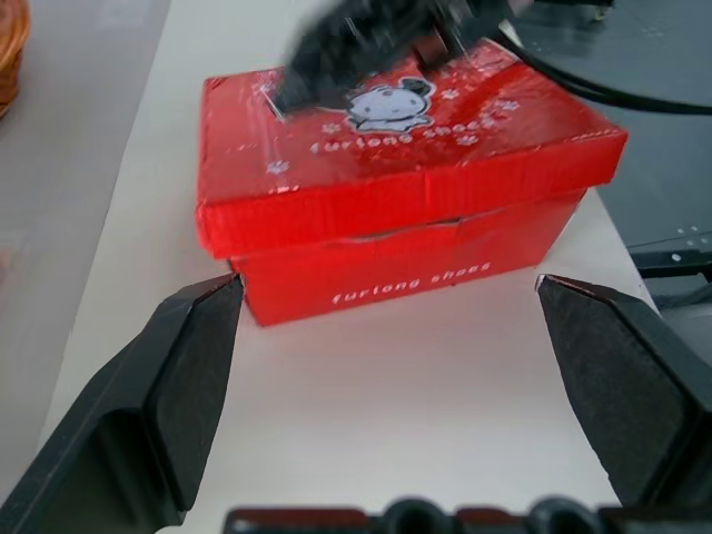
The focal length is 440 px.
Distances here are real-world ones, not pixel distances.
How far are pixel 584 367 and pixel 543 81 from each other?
0.20 meters

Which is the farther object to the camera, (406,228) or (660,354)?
(406,228)

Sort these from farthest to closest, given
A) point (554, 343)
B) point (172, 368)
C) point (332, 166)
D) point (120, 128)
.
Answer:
1. point (120, 128)
2. point (332, 166)
3. point (554, 343)
4. point (172, 368)

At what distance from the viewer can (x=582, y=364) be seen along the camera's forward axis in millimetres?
84

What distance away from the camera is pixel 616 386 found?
74 millimetres

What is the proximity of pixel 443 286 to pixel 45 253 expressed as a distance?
0.25 metres

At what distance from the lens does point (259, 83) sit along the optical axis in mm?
246

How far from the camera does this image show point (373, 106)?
0.732 feet

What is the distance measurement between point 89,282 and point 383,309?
182mm

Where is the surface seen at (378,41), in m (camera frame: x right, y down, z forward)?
(0.008, -0.082, 0.159)

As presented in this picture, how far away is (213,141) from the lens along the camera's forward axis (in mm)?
205

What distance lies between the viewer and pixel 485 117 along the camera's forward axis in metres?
0.21

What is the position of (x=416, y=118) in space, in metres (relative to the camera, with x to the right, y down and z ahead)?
(0.029, -0.072, 0.213)

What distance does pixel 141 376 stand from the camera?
0.06m

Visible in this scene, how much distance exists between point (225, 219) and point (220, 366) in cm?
10.0

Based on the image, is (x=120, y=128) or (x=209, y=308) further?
(x=120, y=128)

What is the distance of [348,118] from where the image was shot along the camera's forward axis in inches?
8.46

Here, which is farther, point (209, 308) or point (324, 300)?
point (324, 300)

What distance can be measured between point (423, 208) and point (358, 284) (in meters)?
0.06

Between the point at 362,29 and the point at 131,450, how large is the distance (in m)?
0.15

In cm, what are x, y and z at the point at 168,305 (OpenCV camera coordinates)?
(-3.3, 0.7, 7.8)

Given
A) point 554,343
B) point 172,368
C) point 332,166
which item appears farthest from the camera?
point 332,166

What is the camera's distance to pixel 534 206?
8.69 inches
